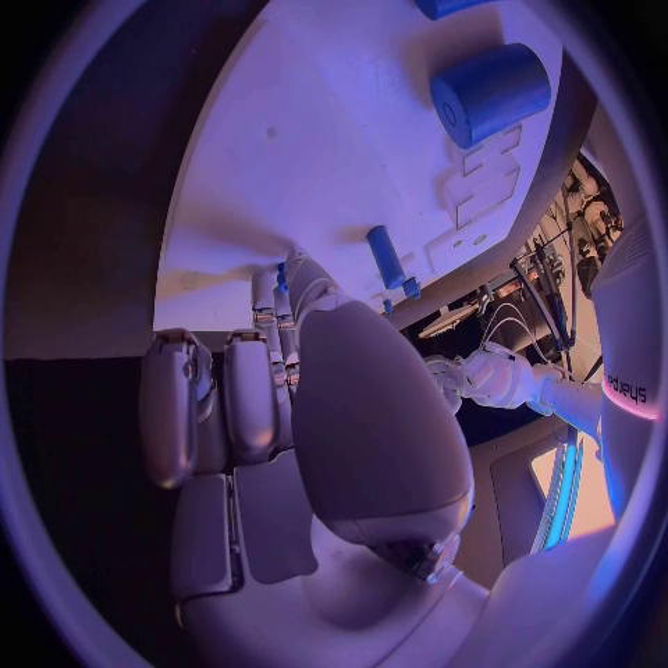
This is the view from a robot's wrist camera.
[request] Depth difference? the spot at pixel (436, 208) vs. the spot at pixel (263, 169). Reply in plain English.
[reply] The difference in camera distance, the spot at pixel (436, 208) minus the spot at pixel (263, 169), is 7.0 cm.
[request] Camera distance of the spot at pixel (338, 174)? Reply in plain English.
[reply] Measured from the camera, the spot at pixel (338, 174) is 8.9 cm away.
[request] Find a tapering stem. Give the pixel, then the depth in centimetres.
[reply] I don't see a tapering stem.
